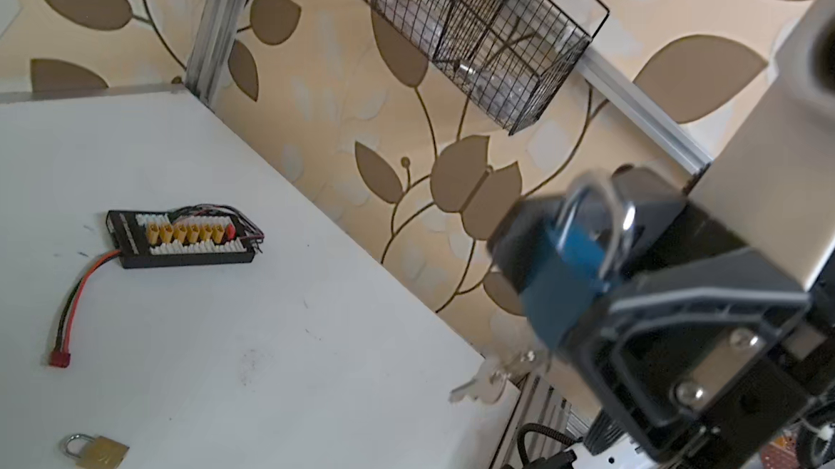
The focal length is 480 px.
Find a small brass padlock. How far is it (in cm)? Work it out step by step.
Location: (98, 456)
Opposite edges: (63, 441), (120, 462)
Apparent span = sqrt((120 - 63)^2 + (462 - 441)^2) = 61 px
Real span ≈ 4.7 cm
Distance = focal length * real span / apparent span = 480 * 4.7 / 61 = 37.0 cm
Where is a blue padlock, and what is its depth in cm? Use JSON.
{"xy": [574, 272], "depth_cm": 10.6}
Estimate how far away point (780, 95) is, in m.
0.148
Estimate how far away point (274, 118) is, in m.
0.815
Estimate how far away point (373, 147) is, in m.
0.777
